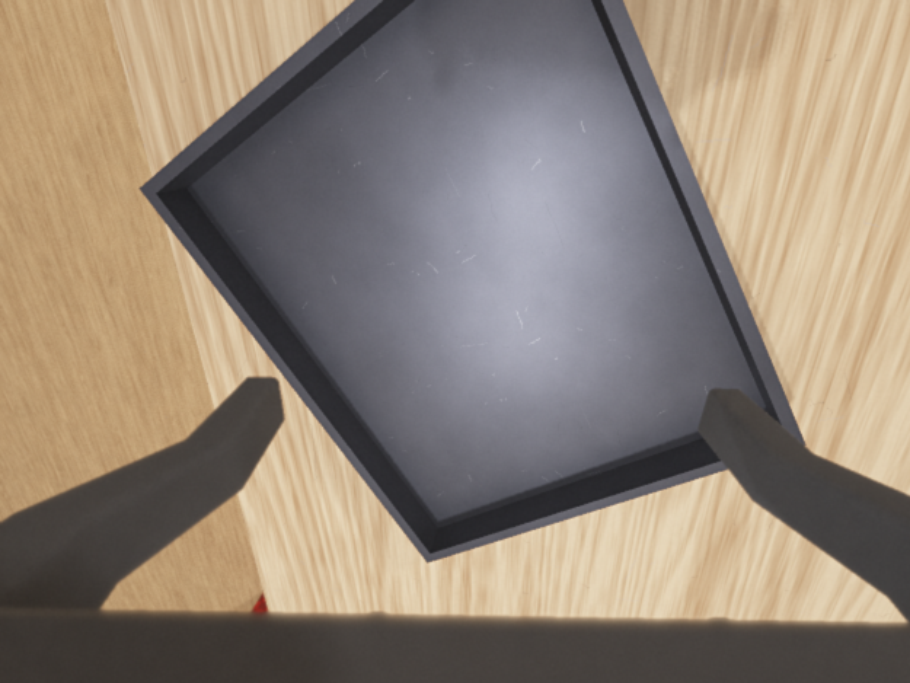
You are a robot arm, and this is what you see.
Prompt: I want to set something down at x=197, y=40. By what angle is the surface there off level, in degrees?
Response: 0°

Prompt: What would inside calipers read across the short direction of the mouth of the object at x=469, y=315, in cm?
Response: 26.0 centimetres

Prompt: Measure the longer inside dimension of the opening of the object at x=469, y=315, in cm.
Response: 31.2 centimetres

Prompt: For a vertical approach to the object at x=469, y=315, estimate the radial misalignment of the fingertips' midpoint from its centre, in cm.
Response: 5.0 centimetres

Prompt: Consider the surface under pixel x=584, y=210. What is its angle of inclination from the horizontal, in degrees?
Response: 0°

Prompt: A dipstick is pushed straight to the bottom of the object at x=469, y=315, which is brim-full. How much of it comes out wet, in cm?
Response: 2.7 centimetres

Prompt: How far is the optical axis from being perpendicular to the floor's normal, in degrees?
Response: 64°

